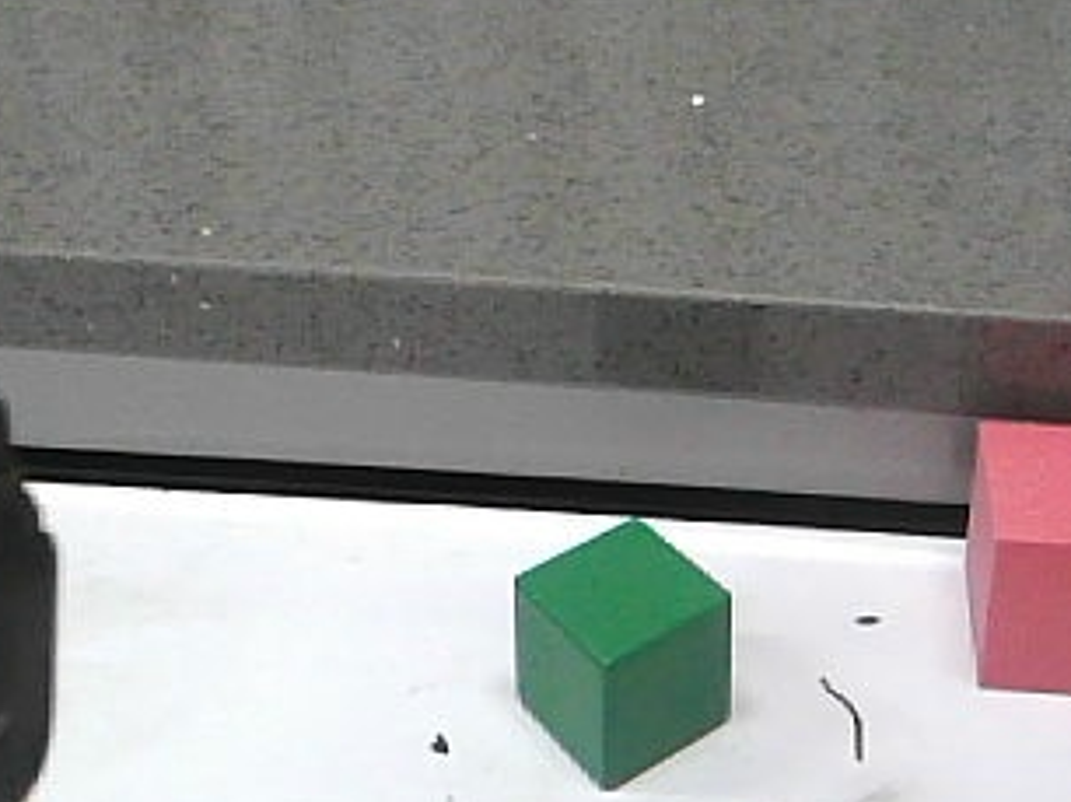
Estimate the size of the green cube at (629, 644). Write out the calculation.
True size ~ 7.3 cm
Opposite edges: (526, 707), (721, 589)
Size in pixels = sqrt((721 - 526)**2 + (707 - 589)**2) = 228 px
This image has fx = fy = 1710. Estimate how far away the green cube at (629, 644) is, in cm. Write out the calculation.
Distance = focal length * true size / size in pixels = 1710 * 7.3 / 228 = 54.8 cm
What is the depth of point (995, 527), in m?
0.528
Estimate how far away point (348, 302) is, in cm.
59.1
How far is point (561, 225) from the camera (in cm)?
61.6
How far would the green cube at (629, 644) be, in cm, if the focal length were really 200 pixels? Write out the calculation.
Distance = focal length * true size / size in pixels = 200 * 7.3 / 228 = 6.4 cm
